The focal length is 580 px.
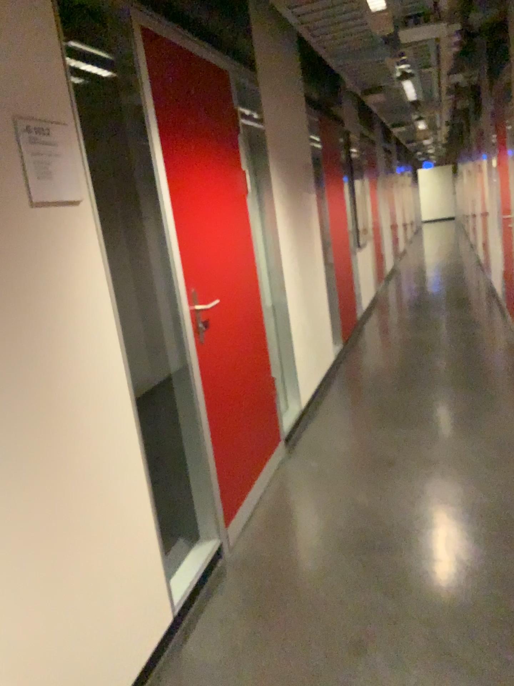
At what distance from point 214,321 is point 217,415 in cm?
41

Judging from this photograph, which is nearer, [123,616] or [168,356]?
[123,616]

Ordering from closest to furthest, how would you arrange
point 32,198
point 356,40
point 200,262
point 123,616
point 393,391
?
point 32,198
point 123,616
point 200,262
point 356,40
point 393,391

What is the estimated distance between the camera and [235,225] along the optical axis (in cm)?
289

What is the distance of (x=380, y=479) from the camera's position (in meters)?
2.92

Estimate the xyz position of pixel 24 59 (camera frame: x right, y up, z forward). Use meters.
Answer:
(-0.58, 0.70, 1.45)

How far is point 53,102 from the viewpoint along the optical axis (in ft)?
5.11

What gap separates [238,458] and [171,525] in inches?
17.4

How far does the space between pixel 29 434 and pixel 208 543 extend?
4.42ft

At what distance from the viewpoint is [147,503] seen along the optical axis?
6.10 ft

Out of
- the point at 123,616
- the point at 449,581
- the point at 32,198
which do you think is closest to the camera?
the point at 32,198

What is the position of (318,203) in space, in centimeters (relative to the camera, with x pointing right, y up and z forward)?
(52, 109, 479)

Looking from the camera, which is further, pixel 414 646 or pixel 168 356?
pixel 168 356

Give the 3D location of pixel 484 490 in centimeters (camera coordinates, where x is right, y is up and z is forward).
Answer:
(106, -72, 267)

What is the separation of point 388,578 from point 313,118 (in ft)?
12.2

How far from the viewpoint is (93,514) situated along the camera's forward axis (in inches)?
63.2

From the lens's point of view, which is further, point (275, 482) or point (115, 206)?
point (115, 206)

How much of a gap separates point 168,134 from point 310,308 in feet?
7.43

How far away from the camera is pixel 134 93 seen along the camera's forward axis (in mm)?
2068

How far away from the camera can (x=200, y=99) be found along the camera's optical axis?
2559 millimetres

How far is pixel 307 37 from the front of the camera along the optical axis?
11.3 ft

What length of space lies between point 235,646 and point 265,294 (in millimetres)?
1933

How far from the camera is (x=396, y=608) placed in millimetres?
1997
